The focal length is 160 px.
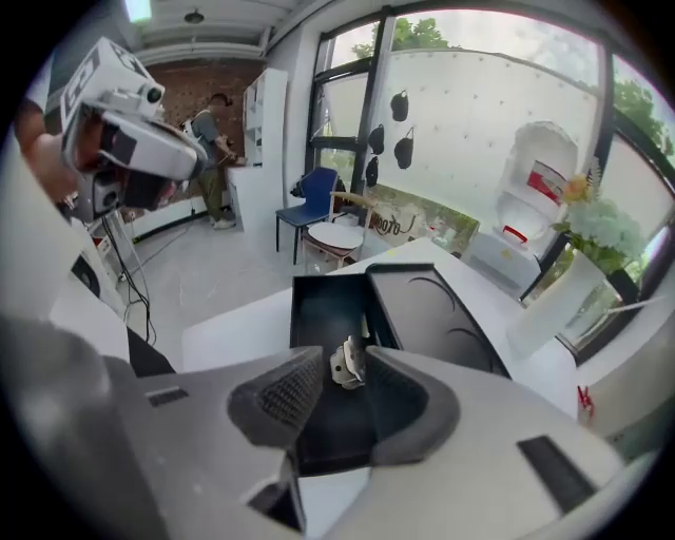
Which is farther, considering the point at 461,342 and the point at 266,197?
the point at 266,197

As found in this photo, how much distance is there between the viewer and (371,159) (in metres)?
1.303

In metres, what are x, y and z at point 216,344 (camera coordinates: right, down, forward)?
(-0.192, 0.118, 0.193)

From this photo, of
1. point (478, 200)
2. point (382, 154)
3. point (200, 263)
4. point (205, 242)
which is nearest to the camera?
point (478, 200)

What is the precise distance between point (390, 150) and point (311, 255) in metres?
1.251

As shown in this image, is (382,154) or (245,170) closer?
(382,154)

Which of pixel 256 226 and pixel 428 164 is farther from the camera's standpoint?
pixel 256 226

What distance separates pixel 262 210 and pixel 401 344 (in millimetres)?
2165

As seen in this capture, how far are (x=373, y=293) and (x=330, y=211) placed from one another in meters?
1.198

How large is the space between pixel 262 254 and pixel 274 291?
0.557 m

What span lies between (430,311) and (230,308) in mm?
1303

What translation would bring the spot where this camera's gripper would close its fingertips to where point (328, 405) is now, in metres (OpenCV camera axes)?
(-0.008, 0.110, 0.046)

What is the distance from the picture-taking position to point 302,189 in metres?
1.510

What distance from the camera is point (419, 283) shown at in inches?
9.80

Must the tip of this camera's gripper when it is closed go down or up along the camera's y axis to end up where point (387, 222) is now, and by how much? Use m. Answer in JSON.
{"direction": "up", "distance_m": 0.410}

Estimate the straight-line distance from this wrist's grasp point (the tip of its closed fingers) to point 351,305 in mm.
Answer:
170

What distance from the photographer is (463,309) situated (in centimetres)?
21.0

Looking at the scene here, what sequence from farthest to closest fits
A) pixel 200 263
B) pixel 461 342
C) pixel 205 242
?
1. pixel 205 242
2. pixel 200 263
3. pixel 461 342

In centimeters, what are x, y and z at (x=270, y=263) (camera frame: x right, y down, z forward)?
(-70.4, -4.6, 149.9)

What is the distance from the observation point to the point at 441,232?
119.6 centimetres

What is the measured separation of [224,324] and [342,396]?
21.3 cm

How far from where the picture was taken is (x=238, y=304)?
108.5 cm

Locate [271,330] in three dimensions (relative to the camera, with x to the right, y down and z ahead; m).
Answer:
(-0.110, 0.099, 0.228)

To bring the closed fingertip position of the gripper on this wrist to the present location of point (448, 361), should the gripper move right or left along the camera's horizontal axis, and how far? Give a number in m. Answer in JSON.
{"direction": "right", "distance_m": 0.133}

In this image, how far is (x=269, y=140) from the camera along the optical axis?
1.429m

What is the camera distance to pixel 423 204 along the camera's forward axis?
1.188 m

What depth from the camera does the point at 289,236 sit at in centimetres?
189.4
